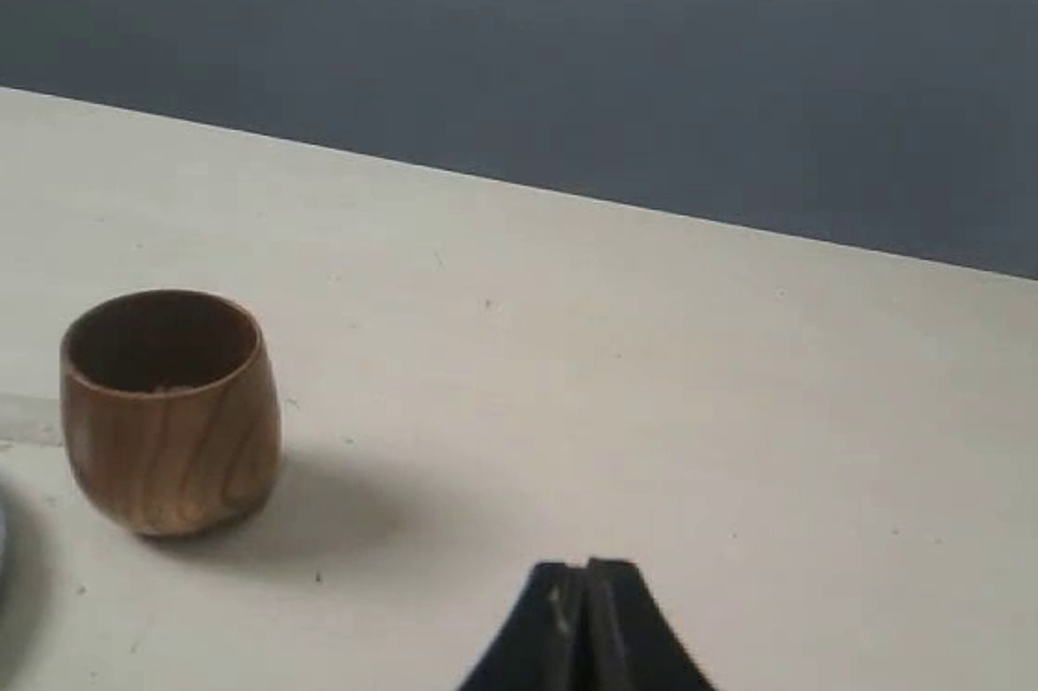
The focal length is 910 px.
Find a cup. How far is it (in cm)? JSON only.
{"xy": [171, 411], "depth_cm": 31.0}
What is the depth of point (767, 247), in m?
0.663
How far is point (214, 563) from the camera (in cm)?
35.1
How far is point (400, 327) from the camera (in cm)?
50.3
